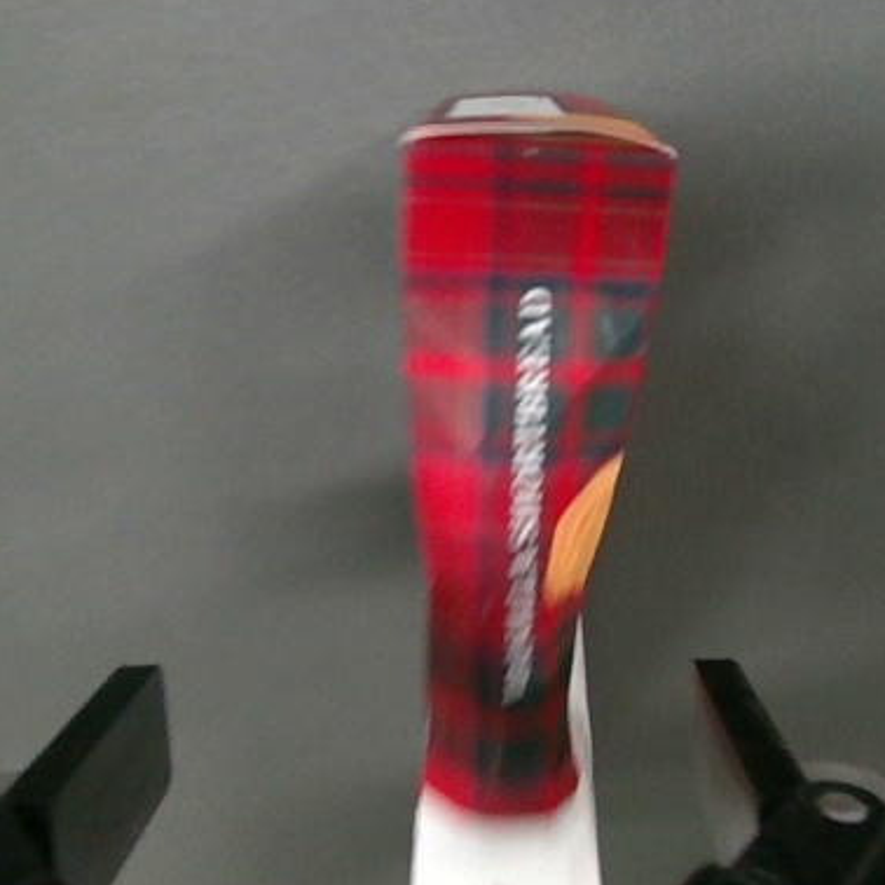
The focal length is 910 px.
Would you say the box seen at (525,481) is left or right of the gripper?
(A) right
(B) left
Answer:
A
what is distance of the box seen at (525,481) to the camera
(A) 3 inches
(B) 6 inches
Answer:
B
